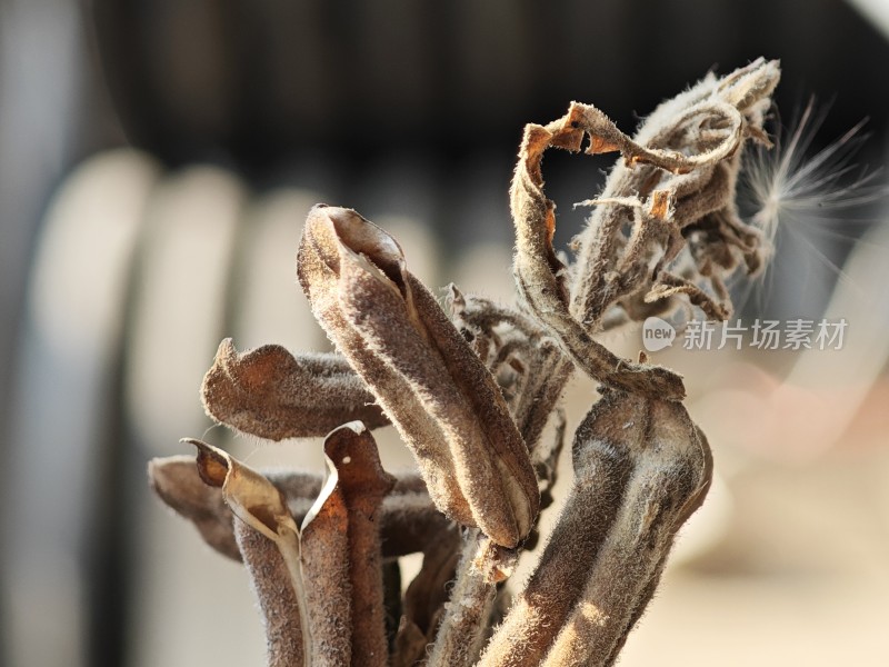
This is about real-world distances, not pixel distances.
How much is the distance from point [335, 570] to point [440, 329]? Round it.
2 cm
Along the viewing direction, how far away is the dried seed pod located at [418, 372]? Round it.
8 cm
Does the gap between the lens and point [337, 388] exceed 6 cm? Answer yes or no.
yes
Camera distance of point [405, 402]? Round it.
8 cm
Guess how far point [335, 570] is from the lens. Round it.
9 cm
